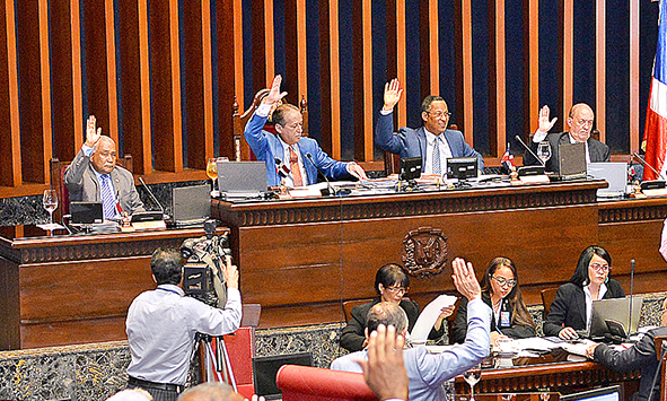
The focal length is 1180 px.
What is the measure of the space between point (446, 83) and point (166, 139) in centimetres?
255

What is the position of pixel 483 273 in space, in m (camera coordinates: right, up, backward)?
(0.88, -0.43, -6.94)

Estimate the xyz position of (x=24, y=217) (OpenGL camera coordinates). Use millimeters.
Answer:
(-2193, -120, -8338)

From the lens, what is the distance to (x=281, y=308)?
21.7 feet

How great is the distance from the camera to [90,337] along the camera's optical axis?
623 cm

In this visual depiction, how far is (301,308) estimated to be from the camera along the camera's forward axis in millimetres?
6663

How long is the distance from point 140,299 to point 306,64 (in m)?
4.83

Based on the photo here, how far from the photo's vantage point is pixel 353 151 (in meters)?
9.85

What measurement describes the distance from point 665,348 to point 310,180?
2951 mm

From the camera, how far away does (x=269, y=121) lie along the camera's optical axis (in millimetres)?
7731

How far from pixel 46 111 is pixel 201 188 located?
2.08 metres

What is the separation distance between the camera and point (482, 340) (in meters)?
3.95

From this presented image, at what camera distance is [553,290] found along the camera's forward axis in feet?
21.6

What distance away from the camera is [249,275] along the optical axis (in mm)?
6523

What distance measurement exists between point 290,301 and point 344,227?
517 millimetres

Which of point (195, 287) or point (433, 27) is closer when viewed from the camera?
point (195, 287)

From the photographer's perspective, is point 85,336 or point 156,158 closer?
point 85,336

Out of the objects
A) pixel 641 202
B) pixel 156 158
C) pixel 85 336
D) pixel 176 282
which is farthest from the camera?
pixel 156 158

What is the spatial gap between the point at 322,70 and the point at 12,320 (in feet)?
13.3

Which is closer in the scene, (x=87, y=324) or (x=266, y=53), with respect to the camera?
(x=87, y=324)

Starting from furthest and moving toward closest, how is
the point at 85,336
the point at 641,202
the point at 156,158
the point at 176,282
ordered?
the point at 156,158, the point at 641,202, the point at 85,336, the point at 176,282

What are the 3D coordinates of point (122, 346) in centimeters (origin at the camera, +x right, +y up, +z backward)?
(-111, -77, -619)

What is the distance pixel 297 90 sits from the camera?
9369 millimetres
